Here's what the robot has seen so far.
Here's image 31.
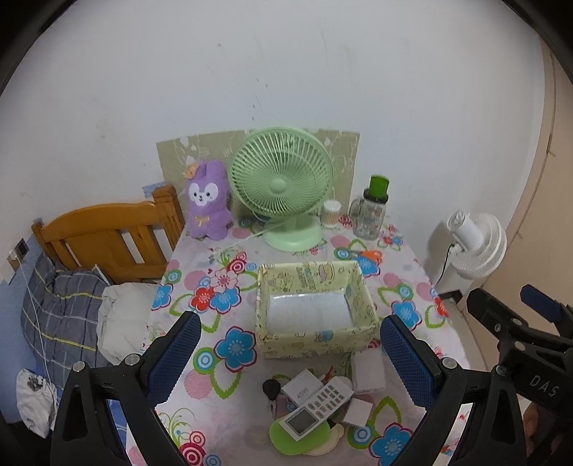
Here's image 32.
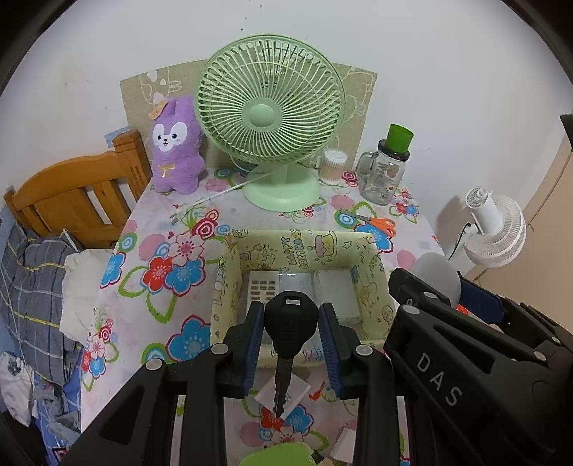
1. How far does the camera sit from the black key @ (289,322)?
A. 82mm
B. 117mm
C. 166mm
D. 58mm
B. 117mm
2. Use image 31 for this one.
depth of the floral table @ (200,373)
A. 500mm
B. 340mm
B. 340mm
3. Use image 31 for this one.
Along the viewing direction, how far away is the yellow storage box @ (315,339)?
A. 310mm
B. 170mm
A. 310mm
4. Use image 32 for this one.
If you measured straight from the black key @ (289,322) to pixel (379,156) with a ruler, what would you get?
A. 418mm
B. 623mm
A. 418mm
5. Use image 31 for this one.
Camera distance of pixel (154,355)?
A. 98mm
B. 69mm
B. 69mm
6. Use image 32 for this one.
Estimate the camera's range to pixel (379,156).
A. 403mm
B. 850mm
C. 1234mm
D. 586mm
A. 403mm
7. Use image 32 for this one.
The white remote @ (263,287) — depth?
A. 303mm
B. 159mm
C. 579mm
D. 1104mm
A. 303mm
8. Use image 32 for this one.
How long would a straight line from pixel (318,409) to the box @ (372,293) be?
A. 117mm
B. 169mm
B. 169mm
